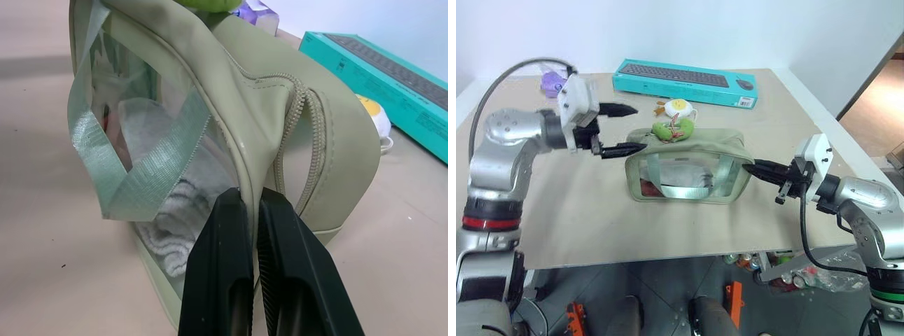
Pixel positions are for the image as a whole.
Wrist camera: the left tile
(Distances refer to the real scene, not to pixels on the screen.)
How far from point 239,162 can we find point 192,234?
0.08 meters

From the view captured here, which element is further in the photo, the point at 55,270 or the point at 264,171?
the point at 55,270

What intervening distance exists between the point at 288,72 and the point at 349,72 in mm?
386

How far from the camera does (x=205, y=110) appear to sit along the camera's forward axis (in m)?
0.10

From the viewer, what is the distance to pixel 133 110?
19.4cm

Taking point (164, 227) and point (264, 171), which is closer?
point (264, 171)

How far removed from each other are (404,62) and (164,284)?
545 millimetres

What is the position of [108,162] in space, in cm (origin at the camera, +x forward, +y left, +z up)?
(14.8, 6.1, 0.3)

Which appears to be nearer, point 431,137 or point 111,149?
point 111,149

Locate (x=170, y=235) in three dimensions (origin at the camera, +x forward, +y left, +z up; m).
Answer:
(0.152, 0.028, -0.038)

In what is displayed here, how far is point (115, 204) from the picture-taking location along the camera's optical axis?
12.7cm

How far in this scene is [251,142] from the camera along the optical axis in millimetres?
86

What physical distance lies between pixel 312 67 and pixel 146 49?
76mm

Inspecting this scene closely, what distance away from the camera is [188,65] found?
10.6 cm

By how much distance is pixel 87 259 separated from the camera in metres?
0.17

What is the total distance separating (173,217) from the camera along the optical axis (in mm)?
149

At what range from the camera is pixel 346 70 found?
44.4 centimetres
